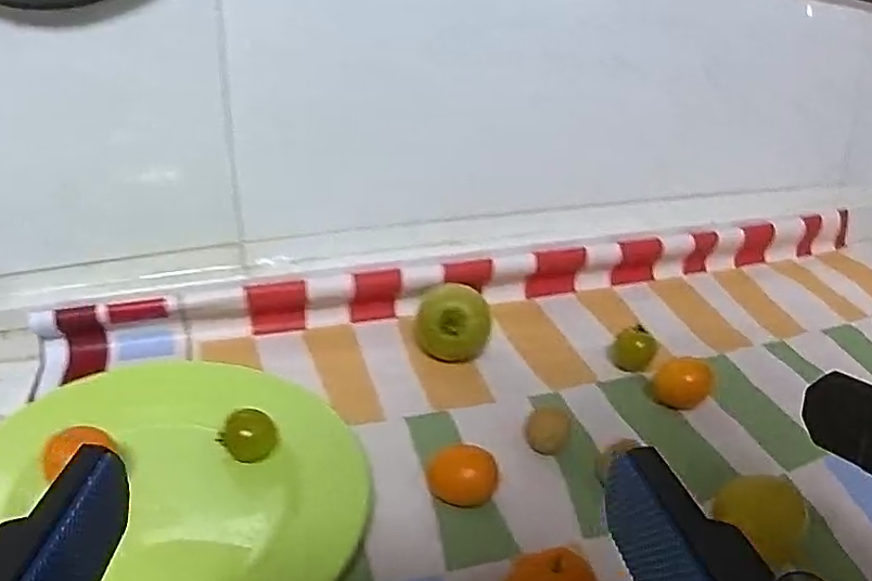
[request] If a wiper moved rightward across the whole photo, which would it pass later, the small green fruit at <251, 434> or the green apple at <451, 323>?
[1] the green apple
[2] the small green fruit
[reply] 1
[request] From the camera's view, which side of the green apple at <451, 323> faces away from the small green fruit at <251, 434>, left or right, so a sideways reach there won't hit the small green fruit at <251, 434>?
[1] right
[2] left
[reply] 1
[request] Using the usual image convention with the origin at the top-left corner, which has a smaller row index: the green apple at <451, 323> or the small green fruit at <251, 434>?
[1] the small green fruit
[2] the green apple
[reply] 2
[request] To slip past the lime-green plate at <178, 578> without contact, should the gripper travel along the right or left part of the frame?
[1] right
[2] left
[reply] 1
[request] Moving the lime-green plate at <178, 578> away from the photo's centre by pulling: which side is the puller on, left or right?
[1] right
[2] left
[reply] 2
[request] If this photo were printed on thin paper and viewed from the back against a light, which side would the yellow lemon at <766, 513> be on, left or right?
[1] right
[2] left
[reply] 2
